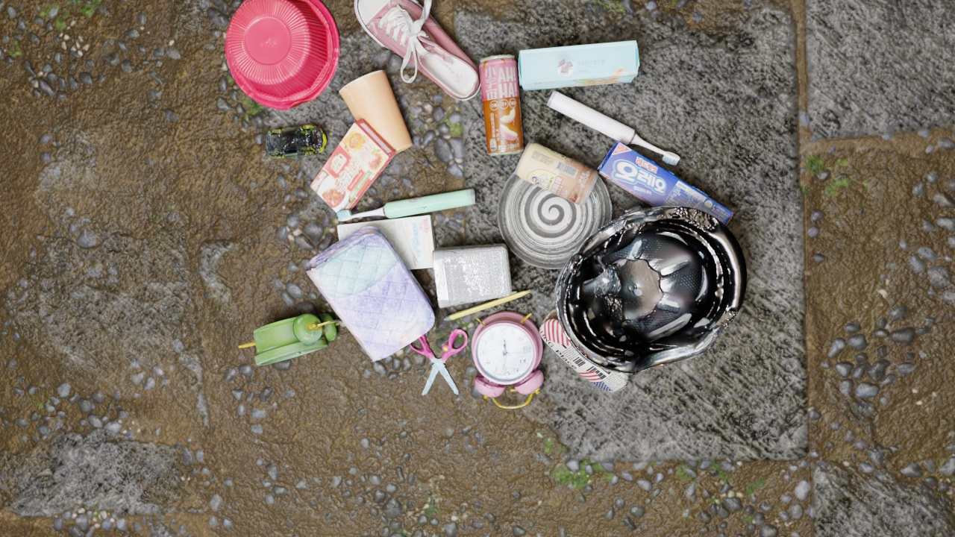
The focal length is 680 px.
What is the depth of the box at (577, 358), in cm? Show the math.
Edge pixels: (543, 322), (620, 389)
Real size ≈ 16.2 cm
Size in the image = √((620 − 543)² + (389 − 322)²) = 102 px
Distance from the camera = focal length × real size ÷ size in the image = 680 × 16.2 ÷ 102 = 108.0 cm
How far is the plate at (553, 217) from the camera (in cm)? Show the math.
Edge pixels: (497, 218), (611, 218)
Real size ≈ 18.1 cm
Size in the image = 611 − 497 = 114 px
Distance from the camera = focal length × real size ÷ size in the image = 680 × 18.1 ÷ 114 = 108.0 cm
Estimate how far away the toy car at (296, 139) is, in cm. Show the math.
Edge pixels: (265, 143), (327, 138)
Real size ≈ 10.0 cm
Size in the image = √((327 − 265)² + (143 − 138)²) = 62 px
Distance from the camera = focal length × real size ÷ size in the image = 680 × 10.0 ÷ 62 = 109.7 cm
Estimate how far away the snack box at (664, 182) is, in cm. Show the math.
Edge pixels: (607, 153), (725, 224)
Real size ≈ 21.0 cm
Size in the image = √((725 − 607)² + (224 − 153)²) = 138 px
Distance from the camera = focal length × real size ÷ size in the image = 680 × 21.0 ÷ 138 = 103.5 cm
